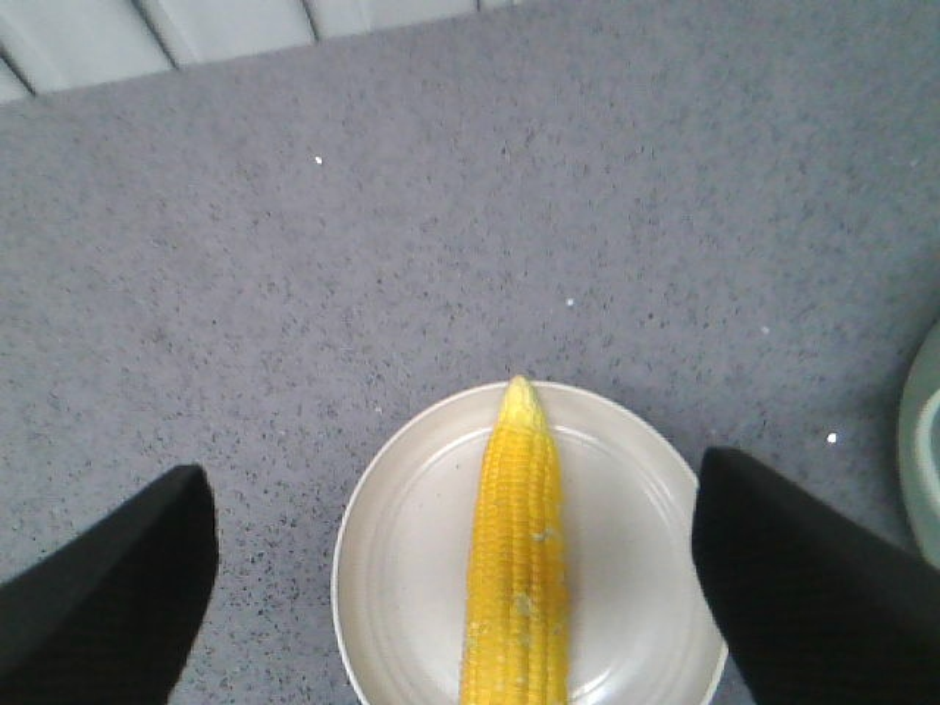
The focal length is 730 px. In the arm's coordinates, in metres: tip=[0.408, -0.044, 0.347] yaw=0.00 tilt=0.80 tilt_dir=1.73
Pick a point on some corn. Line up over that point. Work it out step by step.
Corn: pixel (517, 595)
Where the gripper would land: (525, 592)
Error right in the picture: about -0.004 m
Error up in the picture: about -0.001 m
Picture right, in the arm's axes = (cos(yaw), sin(yaw)) = (cos(0.00), sin(0.00)) = (1.000, 0.000)
Picture up, in the arm's axes = (-sin(yaw), cos(yaw)) = (0.000, 1.000)
Move = error right * picture right + error up * picture up = -0.004 * (1.000, 0.000) + (-0.001) * (0.000, 1.000) = (-0.004, -0.001) m
Target = tip + move = (0.408, -0.044) + (-0.004, -0.001) = (0.404, -0.045) m
Length of the move = sqrt((-0.004)^2 + (-0.001)^2) = 0.004 m
Lined up to begin with (within 0.02 m)? 0.004 < 0.02, so yes
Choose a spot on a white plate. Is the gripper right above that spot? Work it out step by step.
White plate: pixel (648, 646)
Where the gripper would land: (525, 592)
Error right in the picture: about 0.055 m
Error up in the picture: about -0.022 m
Picture right, in the arm's axes = (cos(yaw), sin(yaw)) = (cos(0.00), sin(0.00)) = (1.000, 0.000)
Picture up, in the arm's axes = (-sin(yaw), cos(yaw)) = (0.000, 1.000)
Move = error right * picture right + error up * picture up = 0.055 * (1.000, 0.000) + (-0.022) * (0.000, 1.000) = (0.055, -0.022) m
Target = tip + move = (0.408, -0.044) + (0.055, -0.022) = (0.463, -0.066) m
Length of the move = sqrt(0.055^2 + (-0.022)^2) = 0.059 m
Lined up (within 0.02 m)? 0.059 >= 0.02, so no
